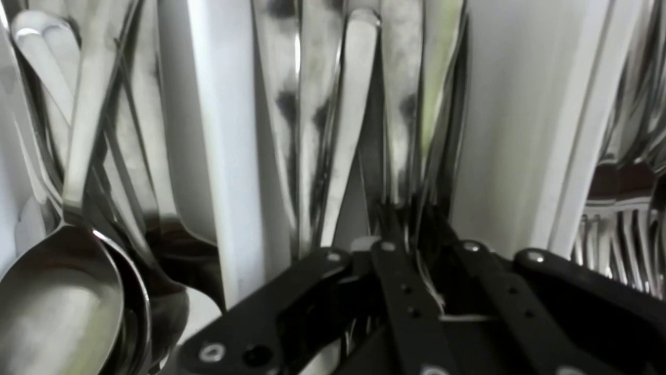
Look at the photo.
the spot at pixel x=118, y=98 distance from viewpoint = 15.4cm
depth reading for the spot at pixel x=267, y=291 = 10.3cm
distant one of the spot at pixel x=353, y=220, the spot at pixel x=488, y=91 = the spot at pixel x=353, y=220
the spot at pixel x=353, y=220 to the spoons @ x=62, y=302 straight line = 13.6cm
